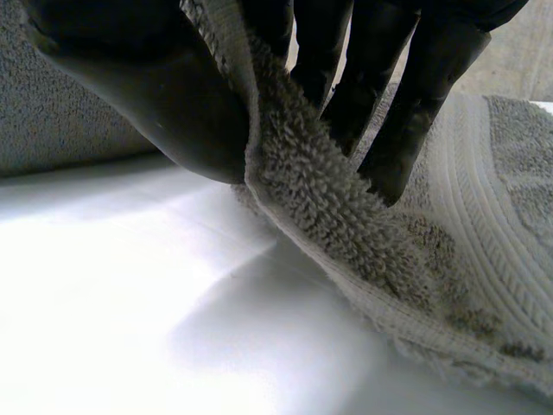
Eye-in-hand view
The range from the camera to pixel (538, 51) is 47.5 centimeters.
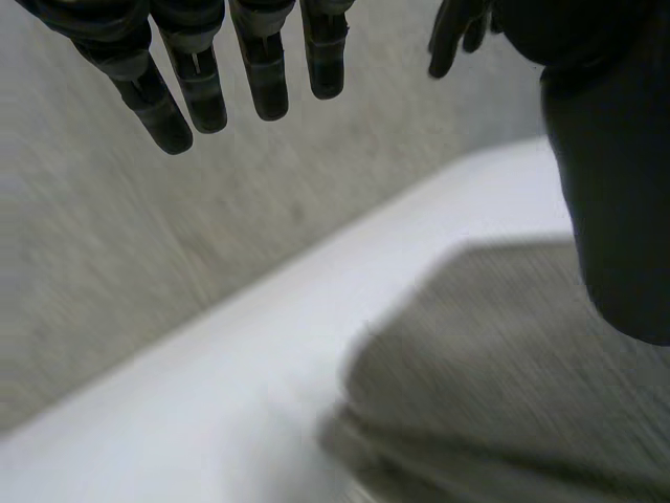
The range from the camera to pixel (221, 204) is 67.1 centimeters.
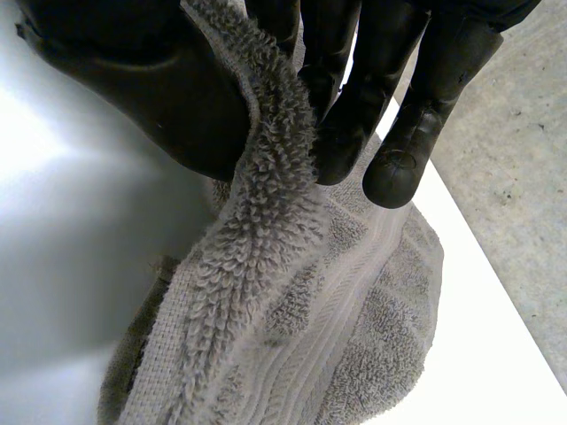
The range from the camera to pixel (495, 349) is 45.9 centimeters.
